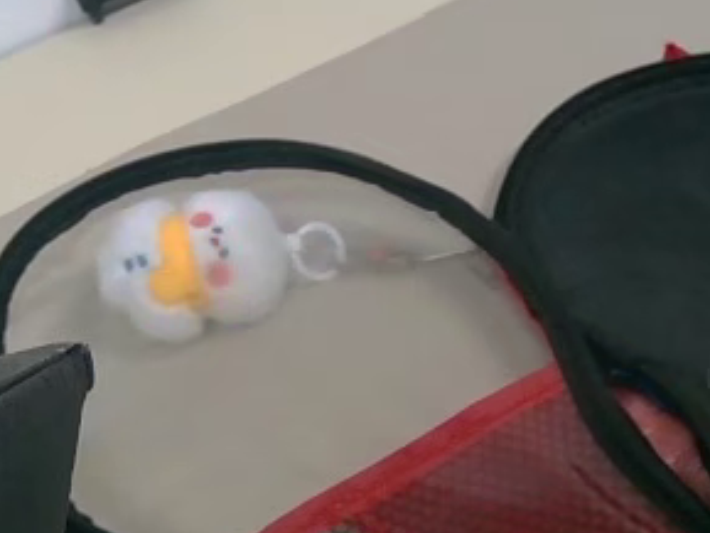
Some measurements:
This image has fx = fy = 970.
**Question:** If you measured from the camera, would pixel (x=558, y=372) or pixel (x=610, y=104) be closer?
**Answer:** pixel (x=558, y=372)

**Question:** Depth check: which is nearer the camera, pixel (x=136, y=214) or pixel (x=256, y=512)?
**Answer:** pixel (x=256, y=512)

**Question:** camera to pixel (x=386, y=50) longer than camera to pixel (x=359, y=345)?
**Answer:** Yes

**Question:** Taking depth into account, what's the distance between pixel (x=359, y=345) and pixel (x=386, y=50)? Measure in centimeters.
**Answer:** 22.2

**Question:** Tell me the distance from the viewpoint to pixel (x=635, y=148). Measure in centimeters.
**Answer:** 36.7

